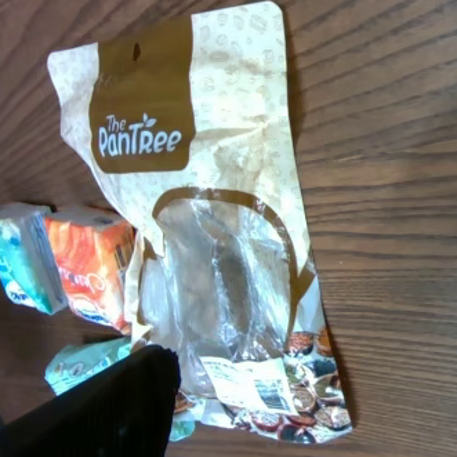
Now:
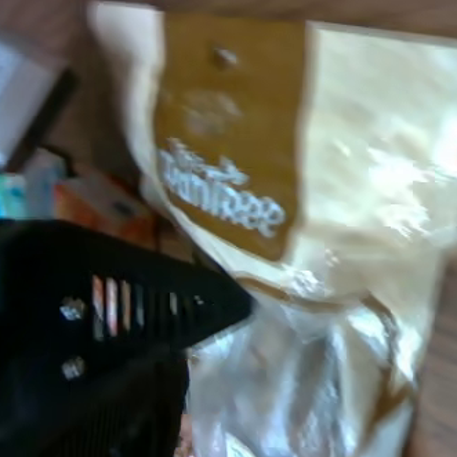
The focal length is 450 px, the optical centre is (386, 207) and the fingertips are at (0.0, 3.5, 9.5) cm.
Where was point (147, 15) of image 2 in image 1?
[86, 49]
